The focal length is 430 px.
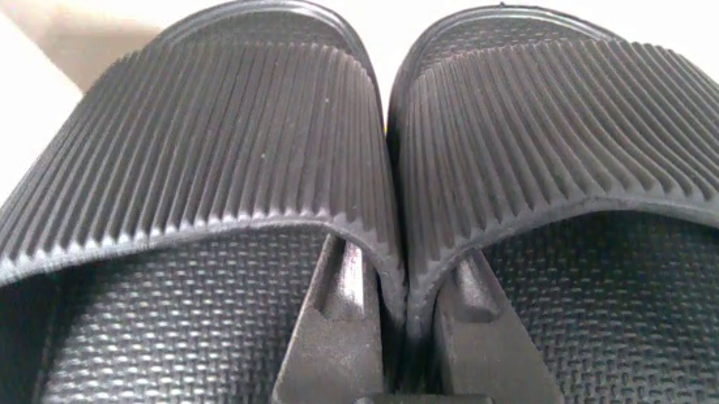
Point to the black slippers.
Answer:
[236,149]

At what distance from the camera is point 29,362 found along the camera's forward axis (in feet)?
0.331

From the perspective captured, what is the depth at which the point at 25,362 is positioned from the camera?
0.100m

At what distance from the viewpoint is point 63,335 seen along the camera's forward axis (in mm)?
105

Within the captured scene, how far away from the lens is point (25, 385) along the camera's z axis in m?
0.099

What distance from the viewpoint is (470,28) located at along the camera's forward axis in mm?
133
